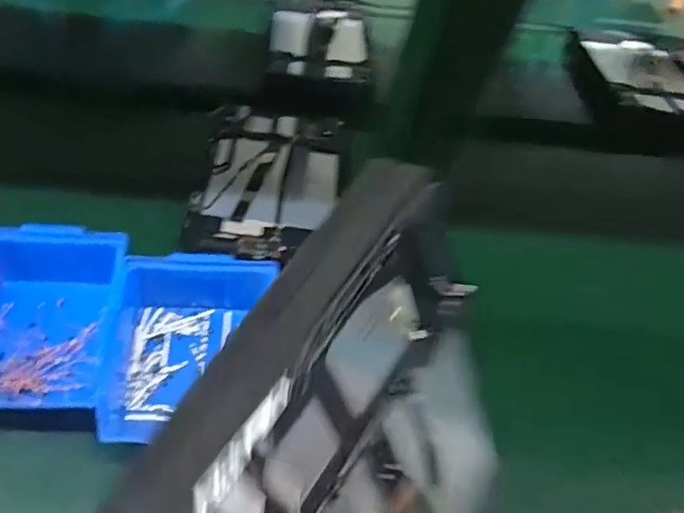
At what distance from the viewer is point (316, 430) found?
6.72 inches

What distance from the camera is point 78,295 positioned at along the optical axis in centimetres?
43.1

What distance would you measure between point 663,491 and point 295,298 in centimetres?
82.2

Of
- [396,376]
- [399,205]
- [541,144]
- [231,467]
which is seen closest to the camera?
[231,467]

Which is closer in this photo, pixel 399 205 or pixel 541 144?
pixel 399 205

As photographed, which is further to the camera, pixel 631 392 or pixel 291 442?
pixel 631 392

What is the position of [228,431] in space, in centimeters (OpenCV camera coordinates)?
(-3.1, 4.7, 14.2)

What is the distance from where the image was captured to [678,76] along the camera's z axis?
91.6cm

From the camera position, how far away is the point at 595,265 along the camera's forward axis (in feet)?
3.16

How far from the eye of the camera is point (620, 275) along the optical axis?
93.0cm

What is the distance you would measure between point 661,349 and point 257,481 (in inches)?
32.94

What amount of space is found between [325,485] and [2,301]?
0.36 m

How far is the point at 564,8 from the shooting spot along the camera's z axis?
53.03 inches

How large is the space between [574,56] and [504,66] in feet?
1.12

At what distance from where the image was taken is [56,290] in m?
0.43

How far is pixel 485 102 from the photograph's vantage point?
1.30 meters

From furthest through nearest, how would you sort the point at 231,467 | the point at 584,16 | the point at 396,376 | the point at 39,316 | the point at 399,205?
the point at 584,16 → the point at 39,316 → the point at 396,376 → the point at 399,205 → the point at 231,467

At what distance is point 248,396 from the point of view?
5.81 inches

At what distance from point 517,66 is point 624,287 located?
57.7 cm

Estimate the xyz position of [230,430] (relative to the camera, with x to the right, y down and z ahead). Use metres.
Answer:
(-0.030, 0.047, 0.142)

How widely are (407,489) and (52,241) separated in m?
0.33

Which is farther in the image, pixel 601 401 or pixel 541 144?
pixel 541 144

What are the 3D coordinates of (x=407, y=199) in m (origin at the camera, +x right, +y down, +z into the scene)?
(0.020, -0.019, 0.184)
